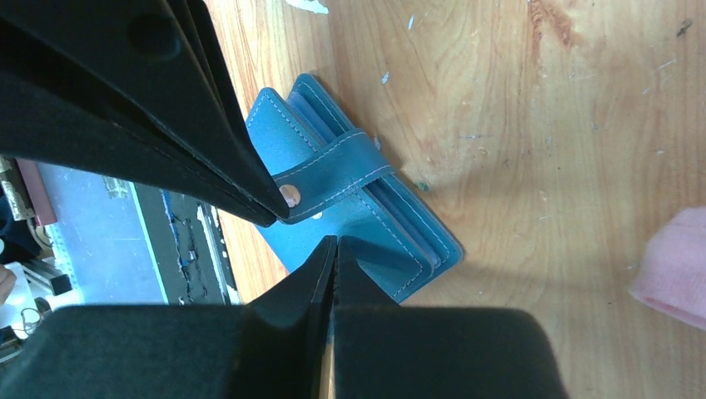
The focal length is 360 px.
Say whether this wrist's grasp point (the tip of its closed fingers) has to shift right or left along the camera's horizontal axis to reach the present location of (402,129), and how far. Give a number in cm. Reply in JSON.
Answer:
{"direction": "right", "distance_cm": 2.6}

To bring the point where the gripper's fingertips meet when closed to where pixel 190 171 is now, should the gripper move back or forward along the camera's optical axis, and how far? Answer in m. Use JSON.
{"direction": "back", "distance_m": 0.060}

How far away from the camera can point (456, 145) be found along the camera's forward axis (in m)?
0.13

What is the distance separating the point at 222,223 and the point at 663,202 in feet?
0.73

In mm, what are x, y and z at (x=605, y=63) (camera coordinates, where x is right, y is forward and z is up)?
(69, 95, 36)

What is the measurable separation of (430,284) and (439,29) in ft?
0.32

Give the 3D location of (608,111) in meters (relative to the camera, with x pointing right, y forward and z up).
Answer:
(0.071, 0.098, 0.024)

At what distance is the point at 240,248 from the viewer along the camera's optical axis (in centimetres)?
23.4

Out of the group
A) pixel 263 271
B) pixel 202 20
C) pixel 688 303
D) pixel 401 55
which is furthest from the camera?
pixel 263 271

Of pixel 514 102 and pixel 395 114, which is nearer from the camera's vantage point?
pixel 514 102

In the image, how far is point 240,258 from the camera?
23.7cm

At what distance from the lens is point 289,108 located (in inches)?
5.86

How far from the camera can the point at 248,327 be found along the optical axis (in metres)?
0.04

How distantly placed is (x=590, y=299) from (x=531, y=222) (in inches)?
1.16

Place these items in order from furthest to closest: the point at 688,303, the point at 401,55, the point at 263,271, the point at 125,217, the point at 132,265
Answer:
the point at 132,265 → the point at 125,217 → the point at 263,271 → the point at 401,55 → the point at 688,303

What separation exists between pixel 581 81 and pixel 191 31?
10.7 centimetres

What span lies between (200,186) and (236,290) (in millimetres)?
176

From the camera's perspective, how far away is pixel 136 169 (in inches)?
3.18

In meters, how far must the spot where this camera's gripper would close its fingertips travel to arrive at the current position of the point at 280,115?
0.06

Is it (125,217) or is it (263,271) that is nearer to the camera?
(263,271)

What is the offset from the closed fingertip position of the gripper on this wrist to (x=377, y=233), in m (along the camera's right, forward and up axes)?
(0.017, -0.010, 0.006)

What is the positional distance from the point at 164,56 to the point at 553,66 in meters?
0.10

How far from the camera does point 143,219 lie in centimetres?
31.8

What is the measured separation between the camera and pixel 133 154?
77 mm

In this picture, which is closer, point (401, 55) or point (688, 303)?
point (688, 303)

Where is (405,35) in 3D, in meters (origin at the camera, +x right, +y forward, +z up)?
(0.020, 0.128, 0.058)

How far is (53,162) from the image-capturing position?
0.07 metres
